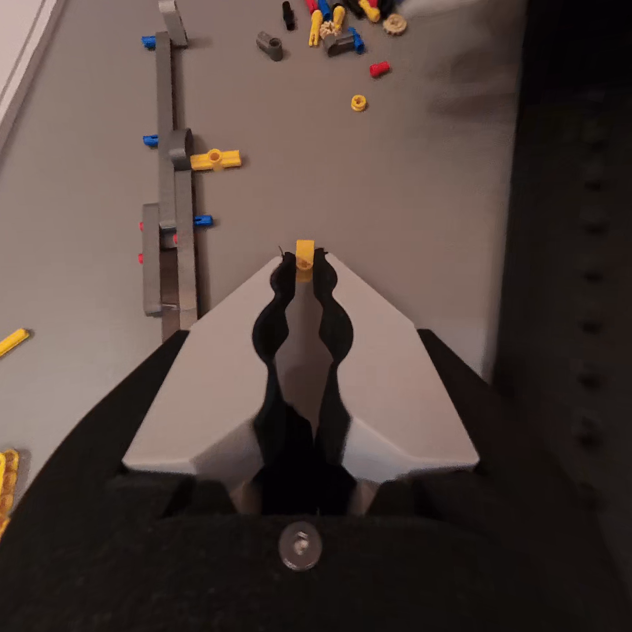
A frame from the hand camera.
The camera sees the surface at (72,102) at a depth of 7.1 inches.
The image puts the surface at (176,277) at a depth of 6.2 inches.
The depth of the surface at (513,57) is 7.6 inches.
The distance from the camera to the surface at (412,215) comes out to 6.8 inches.
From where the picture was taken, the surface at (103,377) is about 6.1 inches away.
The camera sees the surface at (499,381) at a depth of 6.0 inches.
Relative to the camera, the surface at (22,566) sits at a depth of 2.0 inches.
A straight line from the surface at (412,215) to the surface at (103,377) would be 6.4 inches long.
